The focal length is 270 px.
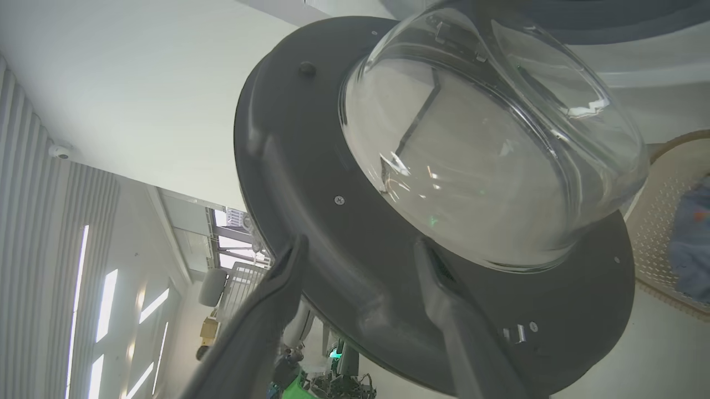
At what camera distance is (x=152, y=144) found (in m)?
1.099

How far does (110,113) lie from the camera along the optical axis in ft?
3.236

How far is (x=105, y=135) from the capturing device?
1067 millimetres

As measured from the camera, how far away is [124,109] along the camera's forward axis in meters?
0.972

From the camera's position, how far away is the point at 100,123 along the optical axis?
3.362 feet

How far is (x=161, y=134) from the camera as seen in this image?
3.450 feet

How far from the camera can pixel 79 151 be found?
1154 mm

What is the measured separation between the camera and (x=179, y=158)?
1.153 m
